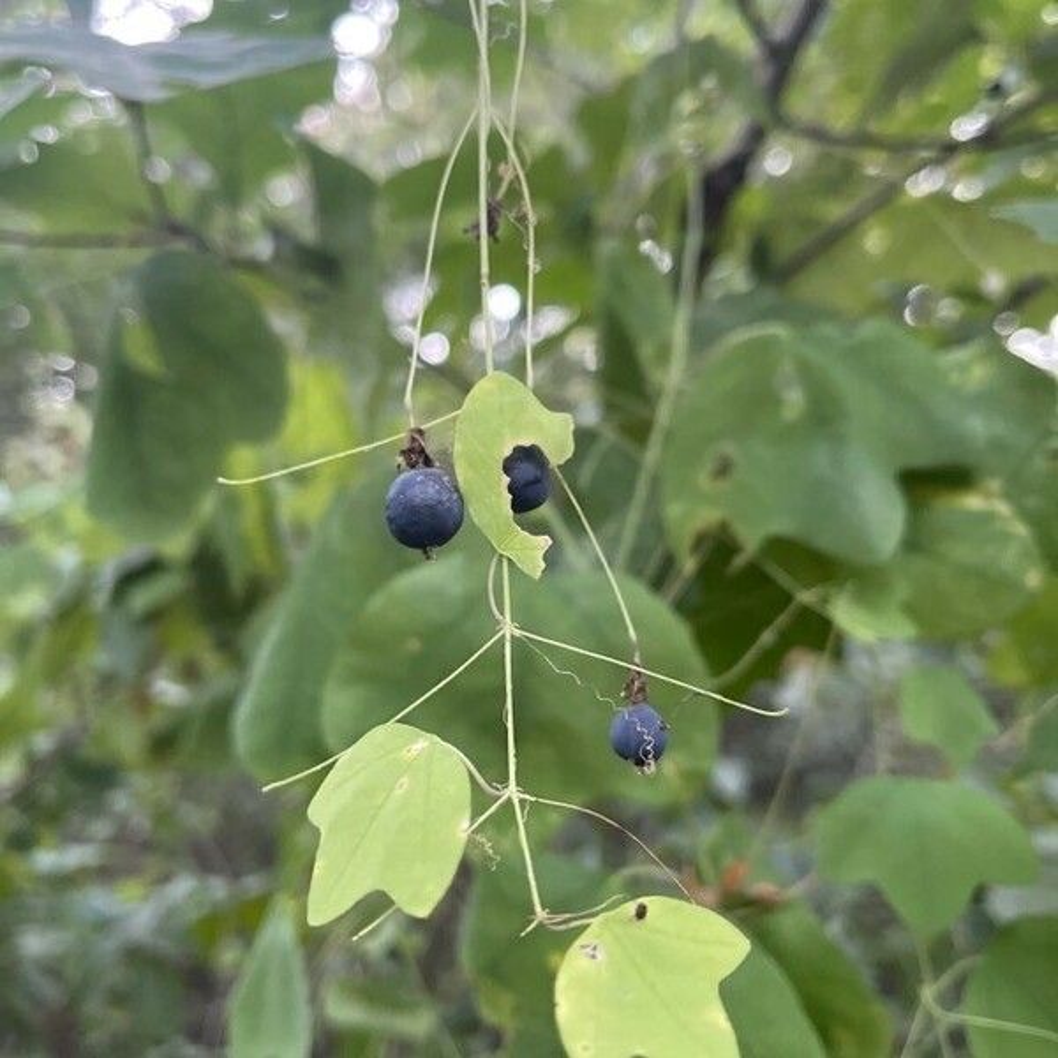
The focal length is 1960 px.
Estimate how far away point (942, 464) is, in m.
0.360
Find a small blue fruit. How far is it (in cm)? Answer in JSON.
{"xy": [424, 508], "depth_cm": 22.4}
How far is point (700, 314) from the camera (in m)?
0.422
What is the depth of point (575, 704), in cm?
30.8
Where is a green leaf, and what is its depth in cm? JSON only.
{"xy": [542, 679], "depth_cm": 31.1}
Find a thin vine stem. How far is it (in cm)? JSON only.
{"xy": [670, 374], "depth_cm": 37.9}
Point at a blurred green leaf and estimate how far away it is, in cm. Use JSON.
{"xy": [806, 439], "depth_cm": 35.4}
